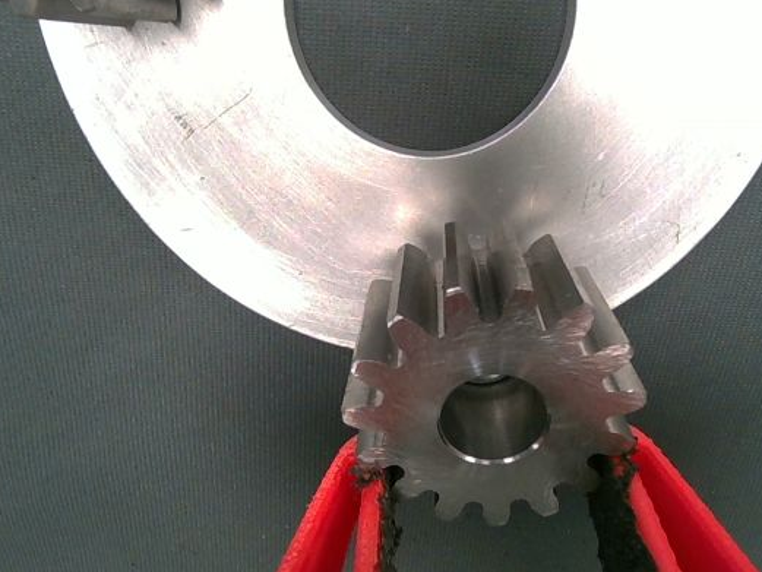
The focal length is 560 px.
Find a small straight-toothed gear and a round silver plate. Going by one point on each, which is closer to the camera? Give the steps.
Small straight-toothed gear: pixel (525, 417), depth: about 8.1 cm
Round silver plate: pixel (658, 113), depth: about 10.3 cm
Compare the depths: 8.1 < 10.3
Closer: small straight-toothed gear
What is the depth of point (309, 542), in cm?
6.7
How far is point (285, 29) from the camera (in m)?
0.098
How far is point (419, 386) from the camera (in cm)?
7.3
